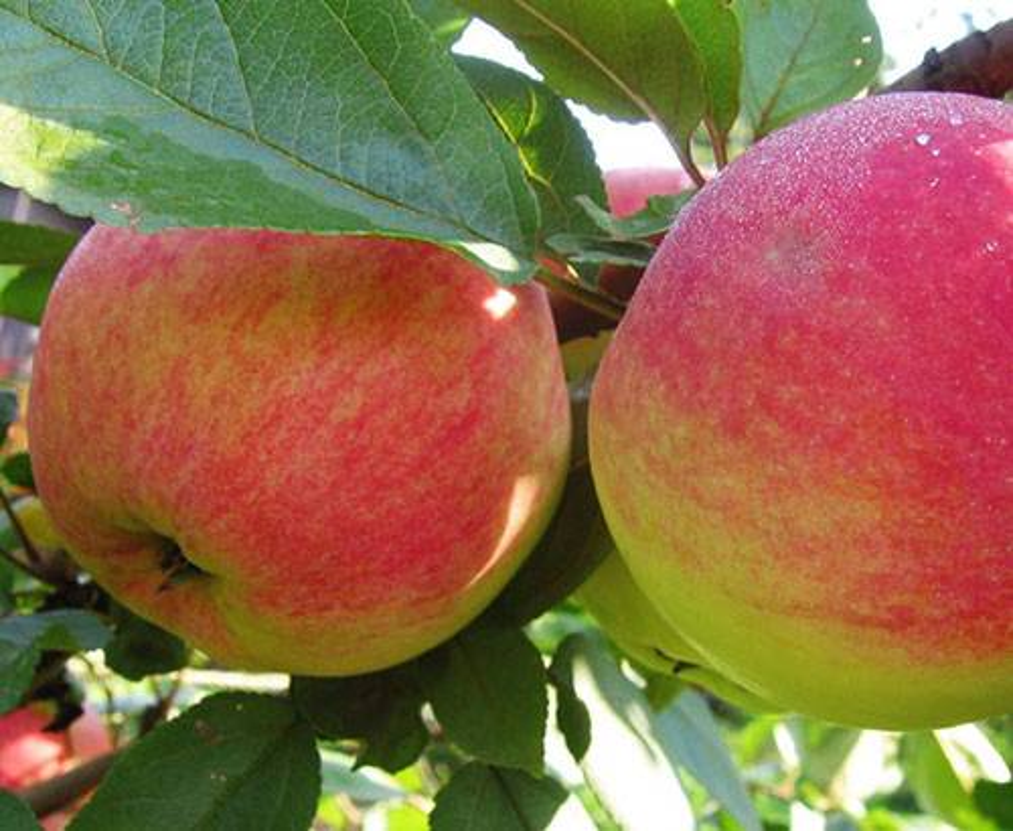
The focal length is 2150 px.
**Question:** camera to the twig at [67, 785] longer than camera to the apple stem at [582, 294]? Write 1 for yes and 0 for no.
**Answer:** 1

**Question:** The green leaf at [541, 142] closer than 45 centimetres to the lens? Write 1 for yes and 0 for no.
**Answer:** 1

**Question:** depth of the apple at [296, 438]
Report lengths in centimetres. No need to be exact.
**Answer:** 31

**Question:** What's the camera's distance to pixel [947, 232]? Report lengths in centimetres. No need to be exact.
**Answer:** 28

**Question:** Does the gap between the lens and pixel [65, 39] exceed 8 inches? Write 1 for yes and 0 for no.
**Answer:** 1

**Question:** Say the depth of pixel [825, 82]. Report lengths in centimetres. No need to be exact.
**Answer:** 37

